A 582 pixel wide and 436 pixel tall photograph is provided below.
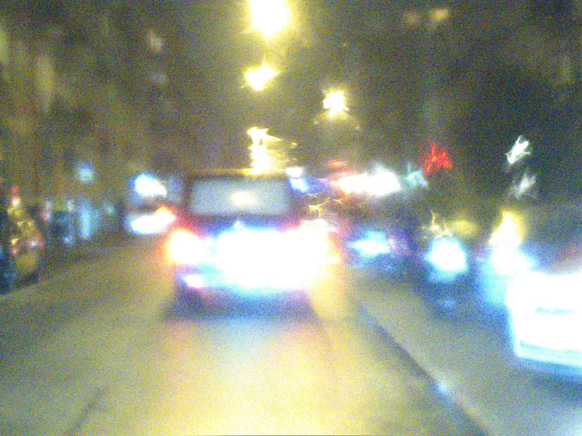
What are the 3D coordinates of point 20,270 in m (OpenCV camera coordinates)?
(-4.43, 0.85, 20.41)

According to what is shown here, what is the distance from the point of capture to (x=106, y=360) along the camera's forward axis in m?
12.0

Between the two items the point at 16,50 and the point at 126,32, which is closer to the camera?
the point at 16,50

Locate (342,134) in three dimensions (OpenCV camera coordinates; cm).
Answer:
(329, -528, 7903)

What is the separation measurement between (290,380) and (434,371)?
1.37 meters

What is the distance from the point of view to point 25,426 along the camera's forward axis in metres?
8.53

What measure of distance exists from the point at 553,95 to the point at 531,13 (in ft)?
40.7

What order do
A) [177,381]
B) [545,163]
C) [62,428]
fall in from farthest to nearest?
1. [545,163]
2. [177,381]
3. [62,428]

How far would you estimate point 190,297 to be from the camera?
16724 millimetres

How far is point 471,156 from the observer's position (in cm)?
4667

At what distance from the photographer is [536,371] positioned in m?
9.72

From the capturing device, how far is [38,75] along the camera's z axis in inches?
1735

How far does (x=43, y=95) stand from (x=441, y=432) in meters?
38.0

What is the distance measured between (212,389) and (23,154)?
32062 mm

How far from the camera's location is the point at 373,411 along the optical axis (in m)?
9.28

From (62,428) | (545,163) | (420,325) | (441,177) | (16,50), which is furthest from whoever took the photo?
(441,177)

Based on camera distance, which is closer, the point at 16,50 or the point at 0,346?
the point at 0,346

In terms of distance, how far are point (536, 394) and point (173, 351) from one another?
433 cm

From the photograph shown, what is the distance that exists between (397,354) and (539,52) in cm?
4456

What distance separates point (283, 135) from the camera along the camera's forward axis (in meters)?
79.0

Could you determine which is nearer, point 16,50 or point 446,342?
point 446,342

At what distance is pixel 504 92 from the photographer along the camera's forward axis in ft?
150

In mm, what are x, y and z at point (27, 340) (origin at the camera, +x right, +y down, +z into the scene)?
(-2902, 1341, 13705)
